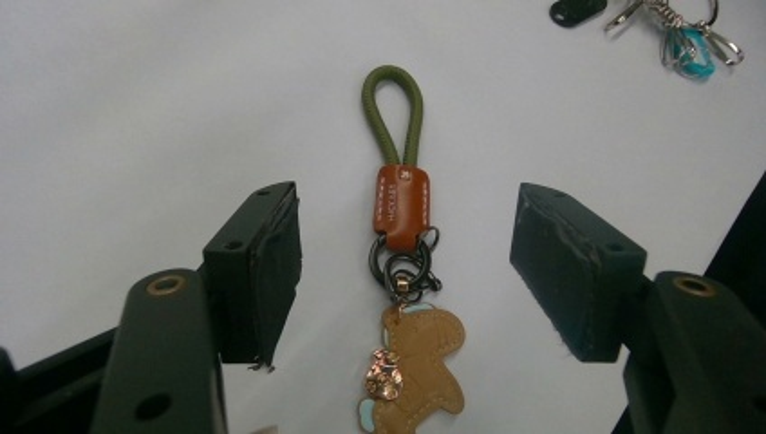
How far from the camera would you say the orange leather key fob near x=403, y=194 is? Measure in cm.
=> 17.9
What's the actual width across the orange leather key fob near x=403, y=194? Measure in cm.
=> 2.5
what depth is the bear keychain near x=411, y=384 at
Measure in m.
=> 0.157
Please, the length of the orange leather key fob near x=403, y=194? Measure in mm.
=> 41
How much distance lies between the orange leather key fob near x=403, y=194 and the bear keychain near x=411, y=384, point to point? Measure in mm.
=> 80
